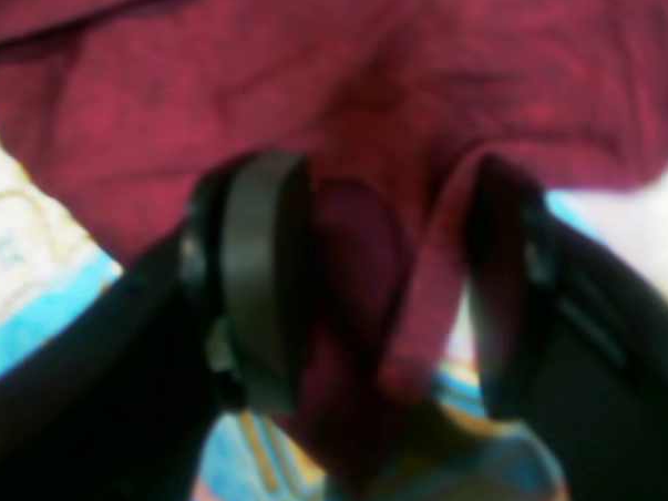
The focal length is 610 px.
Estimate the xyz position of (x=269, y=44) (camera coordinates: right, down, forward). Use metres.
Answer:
(-0.013, -0.042, 0.124)

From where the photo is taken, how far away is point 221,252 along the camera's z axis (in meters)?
0.09

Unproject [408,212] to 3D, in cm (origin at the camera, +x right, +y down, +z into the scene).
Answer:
(1.4, -0.7, 11.0)

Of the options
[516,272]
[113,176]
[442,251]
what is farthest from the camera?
[113,176]

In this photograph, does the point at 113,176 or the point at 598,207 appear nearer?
the point at 598,207

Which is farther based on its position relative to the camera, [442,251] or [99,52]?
[99,52]

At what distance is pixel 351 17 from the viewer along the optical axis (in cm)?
11.6

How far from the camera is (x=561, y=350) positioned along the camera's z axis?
0.269 ft

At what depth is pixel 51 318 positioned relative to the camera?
166 millimetres

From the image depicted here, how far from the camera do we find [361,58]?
0.12m

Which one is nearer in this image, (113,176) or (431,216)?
(431,216)

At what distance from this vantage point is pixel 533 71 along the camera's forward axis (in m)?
0.10

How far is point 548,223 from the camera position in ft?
0.27

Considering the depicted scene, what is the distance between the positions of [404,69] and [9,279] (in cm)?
12.7

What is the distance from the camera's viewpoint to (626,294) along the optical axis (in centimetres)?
7.6

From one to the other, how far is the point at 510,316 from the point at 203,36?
3.49 inches

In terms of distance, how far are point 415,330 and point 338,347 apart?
0.051 feet

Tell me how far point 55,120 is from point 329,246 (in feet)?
0.25

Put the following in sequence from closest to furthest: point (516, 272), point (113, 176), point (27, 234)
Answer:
point (516, 272) → point (113, 176) → point (27, 234)

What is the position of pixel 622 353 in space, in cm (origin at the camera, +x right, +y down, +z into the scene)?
(3.4, 1.2, 6.9)

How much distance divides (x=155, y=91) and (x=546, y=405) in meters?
0.10

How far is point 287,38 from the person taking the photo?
12.2cm

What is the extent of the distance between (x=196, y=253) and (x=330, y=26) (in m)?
0.06
